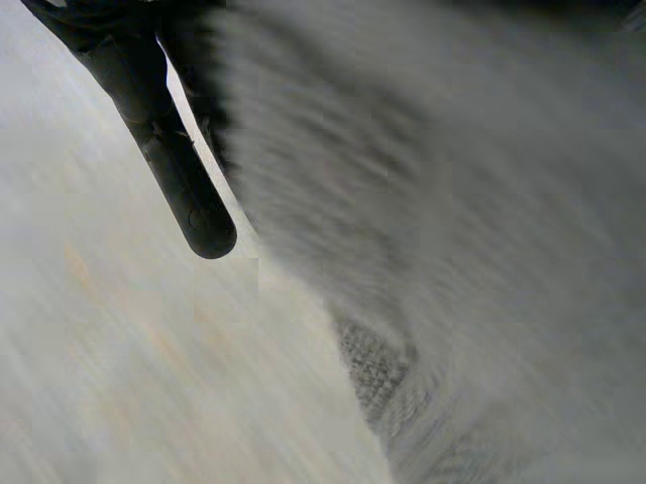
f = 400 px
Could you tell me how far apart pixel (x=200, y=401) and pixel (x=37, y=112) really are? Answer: The real-world distance between pixel (x=200, y=401) and pixel (x=37, y=112) is approximately 50.4 cm.
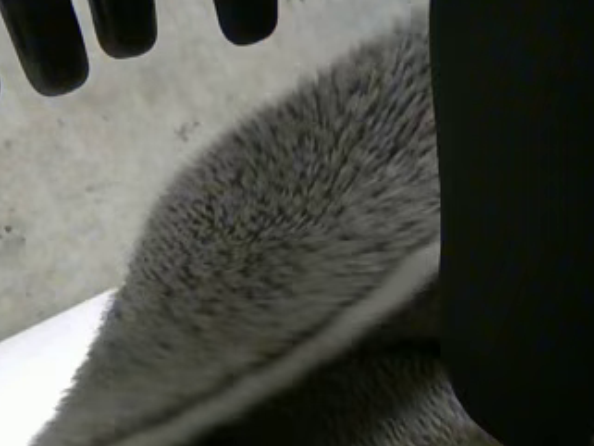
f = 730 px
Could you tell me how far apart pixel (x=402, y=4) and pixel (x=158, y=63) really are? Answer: The real-world distance between pixel (x=402, y=4) and pixel (x=158, y=63) is approximately 43.3 cm.
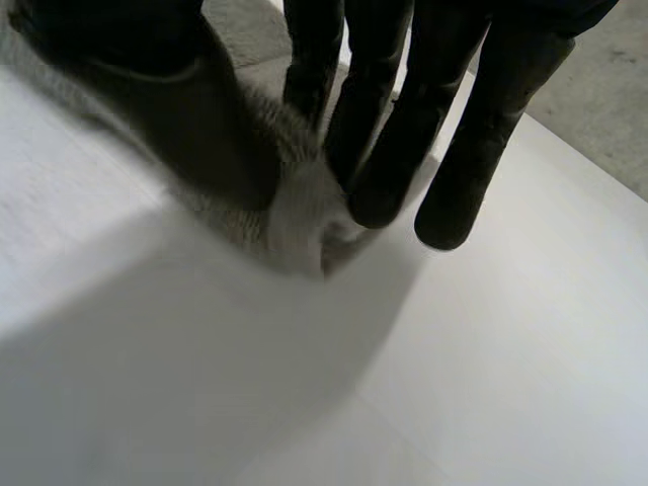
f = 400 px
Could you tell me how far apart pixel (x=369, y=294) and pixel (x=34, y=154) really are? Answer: The real-world distance between pixel (x=369, y=294) and pixel (x=34, y=154) is approximately 12.1 cm.
